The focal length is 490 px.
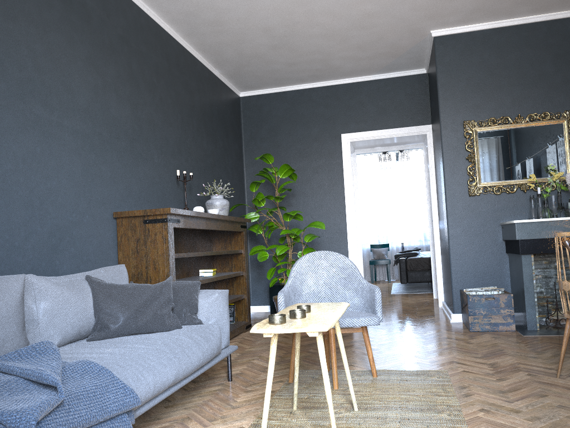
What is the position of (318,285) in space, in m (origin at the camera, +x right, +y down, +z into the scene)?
(0.22, 0.42, 3.32)

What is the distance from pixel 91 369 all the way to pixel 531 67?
4889 mm

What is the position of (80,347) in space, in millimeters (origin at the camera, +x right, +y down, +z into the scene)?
(-1000, 613, 2412)

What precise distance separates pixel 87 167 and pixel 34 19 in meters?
0.94

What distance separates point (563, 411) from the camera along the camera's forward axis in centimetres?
235

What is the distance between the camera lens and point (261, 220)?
21.9 ft

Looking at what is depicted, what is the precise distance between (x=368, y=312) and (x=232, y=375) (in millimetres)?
1035

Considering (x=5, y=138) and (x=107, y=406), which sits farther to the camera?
(x=5, y=138)

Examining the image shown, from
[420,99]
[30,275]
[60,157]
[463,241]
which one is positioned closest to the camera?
[30,275]

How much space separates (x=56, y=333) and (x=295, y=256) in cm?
435

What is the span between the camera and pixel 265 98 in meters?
6.73

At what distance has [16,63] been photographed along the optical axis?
276cm

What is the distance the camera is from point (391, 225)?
10.7m

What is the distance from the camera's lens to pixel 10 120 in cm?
269

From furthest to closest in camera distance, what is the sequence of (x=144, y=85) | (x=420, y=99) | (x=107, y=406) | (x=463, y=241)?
(x=420, y=99)
(x=463, y=241)
(x=144, y=85)
(x=107, y=406)

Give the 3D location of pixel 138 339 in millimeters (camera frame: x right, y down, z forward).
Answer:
(-745, 600, 2517)

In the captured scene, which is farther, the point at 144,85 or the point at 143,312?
the point at 144,85

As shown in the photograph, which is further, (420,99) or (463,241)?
(420,99)

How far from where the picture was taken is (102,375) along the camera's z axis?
6.08 ft

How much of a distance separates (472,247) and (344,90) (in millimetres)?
2725

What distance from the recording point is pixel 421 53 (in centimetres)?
572

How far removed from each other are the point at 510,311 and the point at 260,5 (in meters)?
3.49

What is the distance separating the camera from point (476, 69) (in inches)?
198
